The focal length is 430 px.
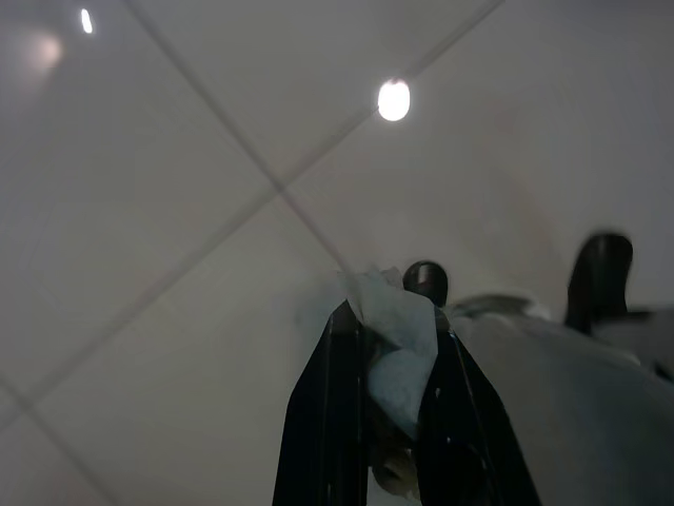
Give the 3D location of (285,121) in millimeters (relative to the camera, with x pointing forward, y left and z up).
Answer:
(636, 89, 191)

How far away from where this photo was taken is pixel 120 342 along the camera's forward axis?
27.13 inches

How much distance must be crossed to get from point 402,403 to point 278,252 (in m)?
0.592

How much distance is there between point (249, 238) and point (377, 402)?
59.9 centimetres

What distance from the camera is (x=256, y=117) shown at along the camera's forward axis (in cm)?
63.5

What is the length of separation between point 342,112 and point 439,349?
0.597 metres

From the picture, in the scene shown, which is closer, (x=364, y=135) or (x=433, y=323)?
(x=433, y=323)

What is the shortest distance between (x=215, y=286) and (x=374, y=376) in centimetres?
62.1

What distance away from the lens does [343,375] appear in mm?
75

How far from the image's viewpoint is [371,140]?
63.8 centimetres

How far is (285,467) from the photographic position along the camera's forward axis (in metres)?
0.064

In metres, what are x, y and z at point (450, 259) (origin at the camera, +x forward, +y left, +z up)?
(0.646, -0.156, -0.013)

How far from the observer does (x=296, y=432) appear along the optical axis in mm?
68

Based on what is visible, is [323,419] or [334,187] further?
[334,187]

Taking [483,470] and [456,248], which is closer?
[483,470]

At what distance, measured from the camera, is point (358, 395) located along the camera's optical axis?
72 millimetres

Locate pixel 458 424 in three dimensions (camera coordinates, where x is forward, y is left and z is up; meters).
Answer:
(0.069, -0.018, -0.028)

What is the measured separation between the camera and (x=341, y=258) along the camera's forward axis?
0.654 m

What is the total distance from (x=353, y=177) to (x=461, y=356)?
1.896ft

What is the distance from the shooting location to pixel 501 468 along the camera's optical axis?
6.4 cm
